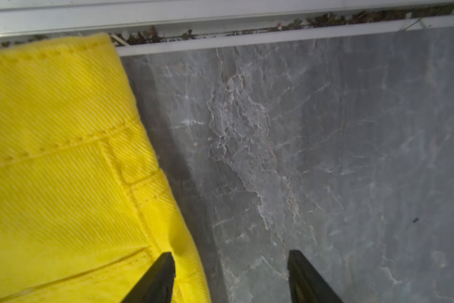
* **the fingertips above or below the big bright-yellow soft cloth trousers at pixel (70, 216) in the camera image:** below
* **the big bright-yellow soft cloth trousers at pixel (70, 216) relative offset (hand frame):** 0.073 m to the left, 0.026 m up, 0.003 m forward
